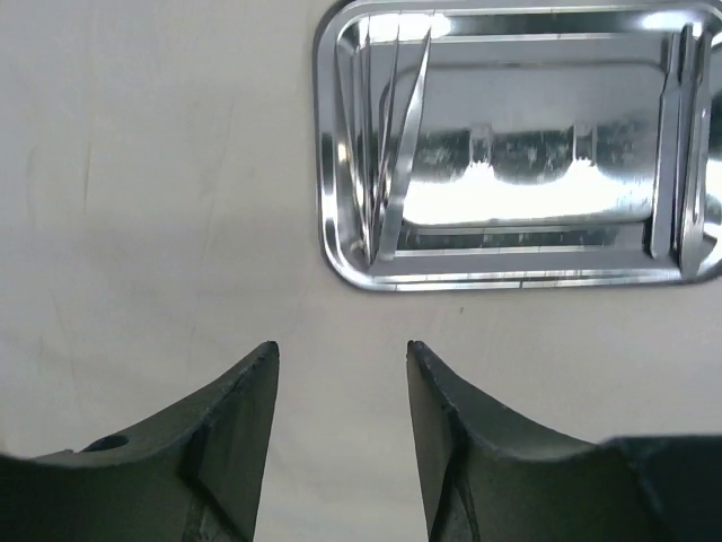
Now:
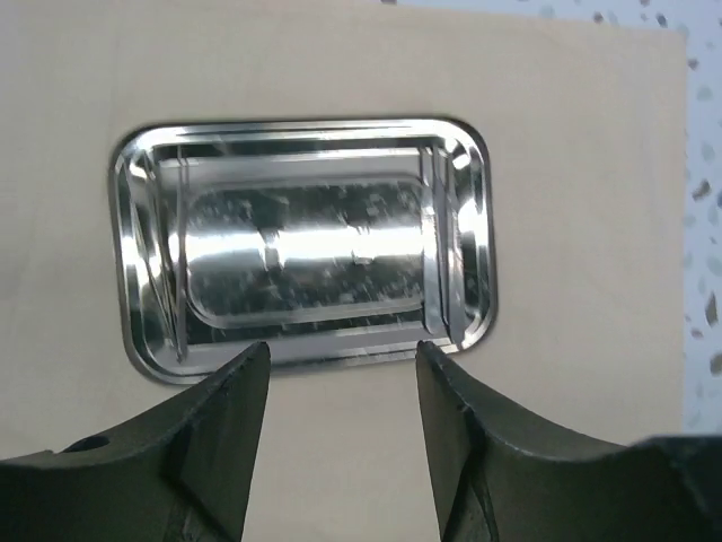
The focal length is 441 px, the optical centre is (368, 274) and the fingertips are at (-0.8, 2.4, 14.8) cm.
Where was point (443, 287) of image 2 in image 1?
[678, 204]
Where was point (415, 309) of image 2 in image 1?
[640, 228]
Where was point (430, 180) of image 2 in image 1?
[676, 69]
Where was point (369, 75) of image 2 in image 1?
out of view
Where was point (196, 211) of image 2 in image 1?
[404, 99]
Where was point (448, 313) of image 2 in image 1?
[680, 235]
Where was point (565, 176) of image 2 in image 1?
out of view
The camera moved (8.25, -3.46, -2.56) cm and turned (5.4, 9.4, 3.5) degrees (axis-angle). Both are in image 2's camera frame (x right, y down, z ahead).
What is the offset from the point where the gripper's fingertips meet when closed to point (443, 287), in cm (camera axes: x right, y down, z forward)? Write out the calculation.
Same point in image 1: (678, 204)
Lens distortion: small
Corrected for the turn = (678, 204) rotated by (-5.4, -9.4, -3.5) degrees = (575, 236)
Disparity in x = 575 − 443 = 132 px
Pixels from centre = 575 − 368 = 207 px
Depth = (focal length × move right − pixels from centre × move ahead) ÷ disparity = (441 × 8.25 − 207 × (-2.56)) ÷ 132 = (3638.25 − (-529.92)) ÷ 132 = 4168.17 ÷ 132 = 31.6 cm
Right of the camera = (x − centre x) × depth ÷ focal length = (443 − 368) × 31.6 ÷ 441 = 5.4 cm
Down from the camera = (y − centre y) × depth ÷ focal length = (287 − 274) × 31.6 ÷ 441 = 0.9 cm
From the fingertips = (right, down, depth) − fingertips = (5.4, 0.9, 31.6) − (-0.8, 2.4, 14.8) = (6.2, -1.5, 16.8) cm
Between the fingers? no
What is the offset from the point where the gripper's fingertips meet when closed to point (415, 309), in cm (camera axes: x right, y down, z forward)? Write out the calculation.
Same point in image 1: (640, 228)
Lens distortion: small
Corrected for the turn = (640, 228) rotated by (-5.4, -9.4, -3.5) degrees = (545, 259)
Disparity in x = 545 − 415 = 130 px
Pixels from centre = 545 − 368 = 177 px
Depth = (focal length × move right − pixels from centre × move ahead) ÷ disparity = (441 × 8.25 − 177 × (-2.56)) ÷ 130 = (3638.25 − (-453.12)) ÷ 130 = 4091.37 ÷ 130 = 31.5 cm
Right of the camera = (x − centre x) × depth ÷ focal length = (415 − 368) × 31.5 ÷ 441 = 3.4 cm
Down from the camera = (y − centre y) × depth ÷ focal length = (309 − 274) × 31.5 ÷ 441 = 2.5 cm
From the fingertips = (right, down, depth) − fingertips = (3.4, 2.5, 31.5) − (-0.8, 2.4, 14.8) = (4.2, 0.1, 16.7) cm
Between the fingers? no
